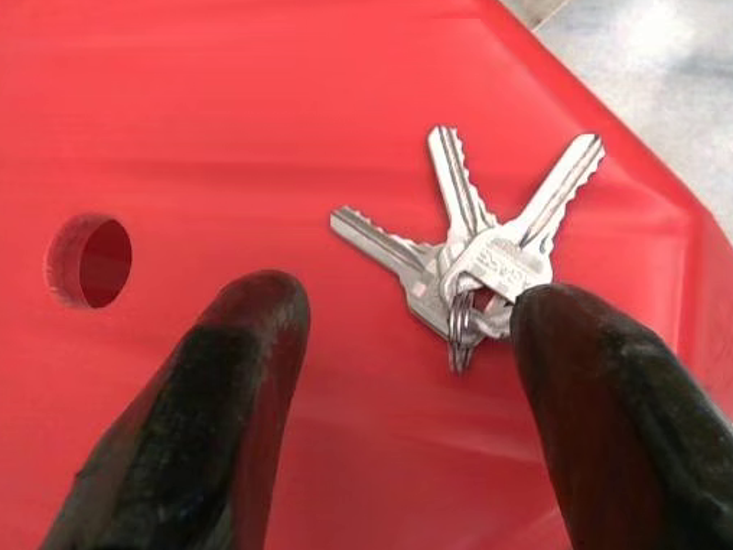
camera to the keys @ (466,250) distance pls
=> The keys @ (466,250) sits 12.4 centimeters from the camera.
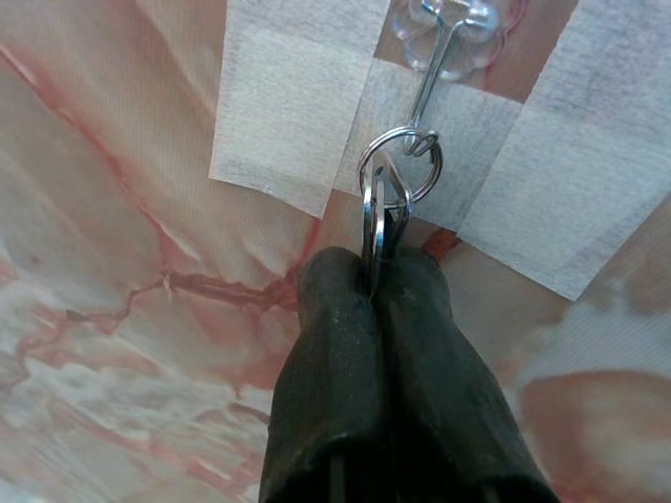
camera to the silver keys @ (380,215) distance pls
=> The silver keys @ (380,215) sits 9.9 centimeters from the camera.
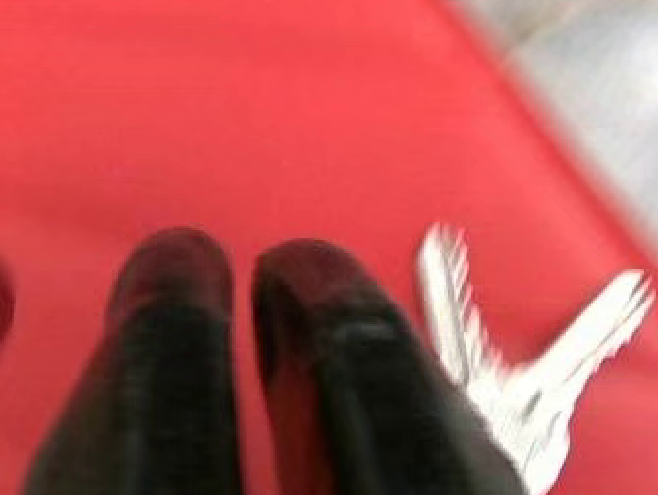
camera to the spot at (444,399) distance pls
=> The spot at (444,399) sits 6.7 centimeters from the camera.
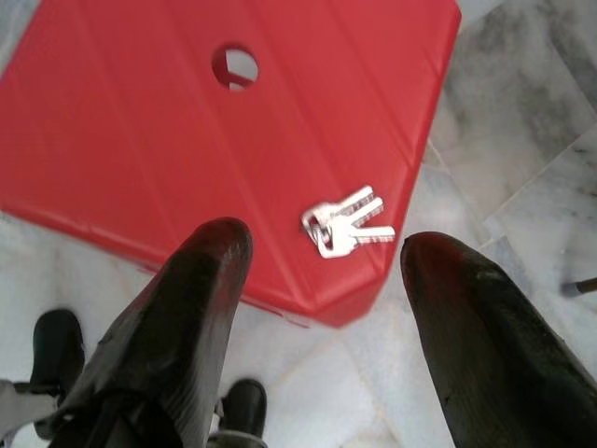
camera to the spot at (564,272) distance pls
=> The spot at (564,272) sits 67.9 centimeters from the camera.
